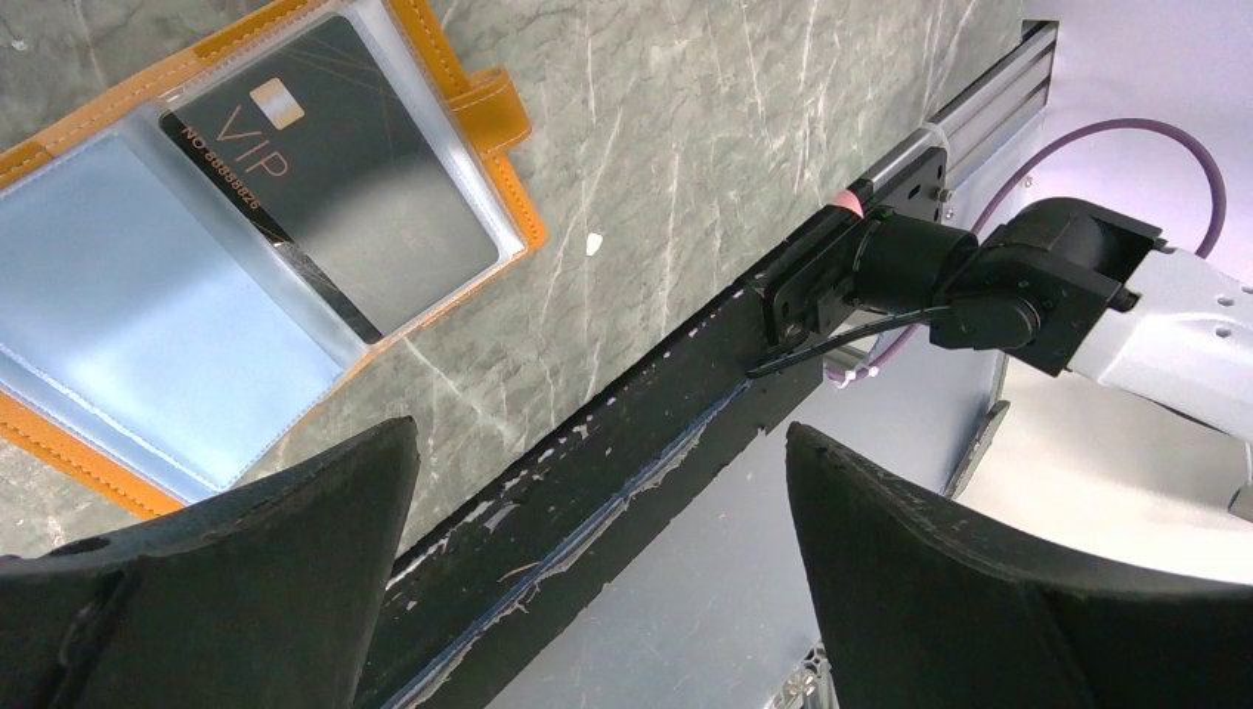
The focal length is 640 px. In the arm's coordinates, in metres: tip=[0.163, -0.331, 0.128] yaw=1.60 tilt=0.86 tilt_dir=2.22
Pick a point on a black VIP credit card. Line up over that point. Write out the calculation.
Black VIP credit card: pixel (297, 133)
Spot straight below the gripper: (404, 317)
Offset right in the picture ≈ -0.025 m
Offset up in the picture ≈ 0.062 m
Picture right, in the arm's axes = (cos(yaw), sin(yaw)) = (cos(1.60), sin(1.60)) = (-0.029, 1.000)
Picture up, in the arm's axes = (-sin(yaw), cos(yaw)) = (-1.000, -0.029)
Move = offset right × picture right + offset up × picture up = -0.025 × (-0.029, 1.000) + 0.062 × (-1.000, -0.029) = (-0.061, -0.027) m
Goal = tip + move = (0.163, -0.331) + (-0.061, -0.027) = (0.102, -0.358) m
Distance to move = √((-0.061)² + (-0.027)²) = 0.067 m
Lined up before moving (within 0.02 m)? 0.067 ≥ 0.02, so no
